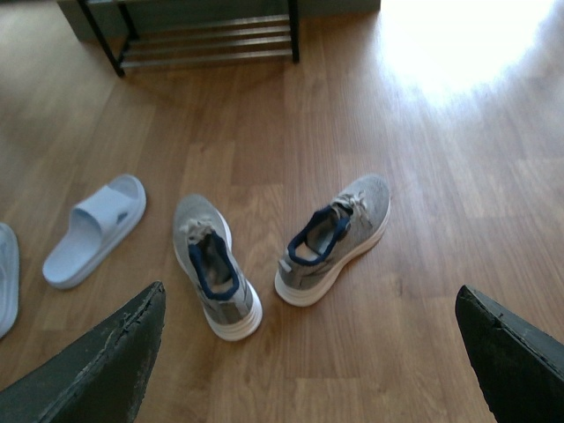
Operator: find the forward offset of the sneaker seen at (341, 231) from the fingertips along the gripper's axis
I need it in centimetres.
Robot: ~34.6 cm.
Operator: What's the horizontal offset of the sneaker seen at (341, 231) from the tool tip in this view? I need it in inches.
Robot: 2.9 in to the right.
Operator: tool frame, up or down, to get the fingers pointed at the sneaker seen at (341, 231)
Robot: Down.
